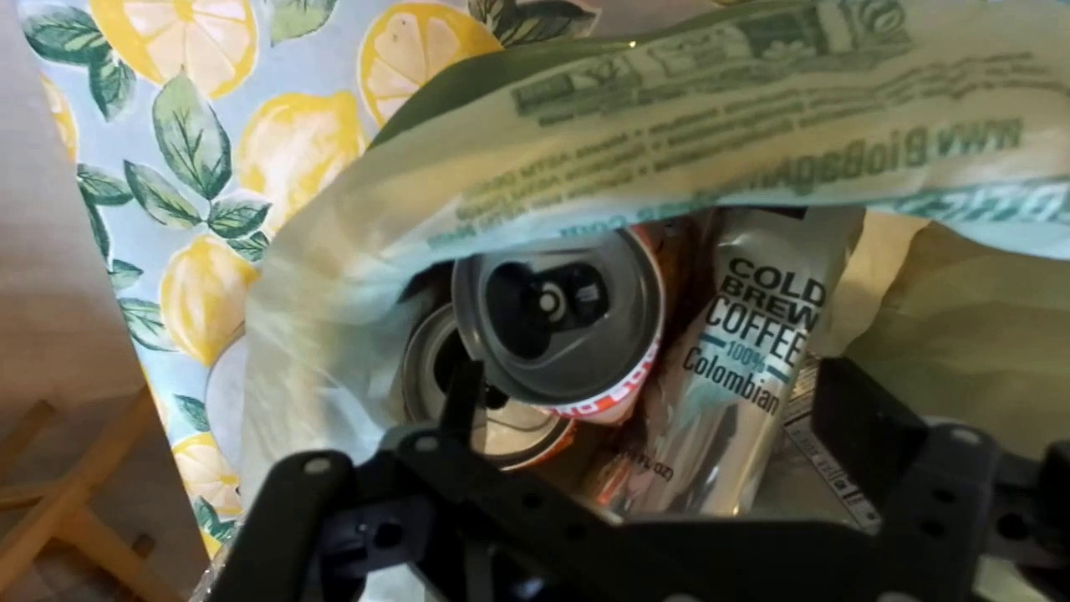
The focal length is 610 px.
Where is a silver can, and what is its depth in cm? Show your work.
Position in the image: (558, 299)
Edge pixels: (467, 348), (663, 320)
Span in pixels = √((663 − 467)² + (348 − 320)²) = 198 px
Real span ≈ 5.0 cm
Distance from the camera = focal length × real span / span in pixels = 610 × 5.0 / 198 = 15.4 cm
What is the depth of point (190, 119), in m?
0.30
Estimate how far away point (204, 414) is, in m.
0.39
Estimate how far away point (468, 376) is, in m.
0.14
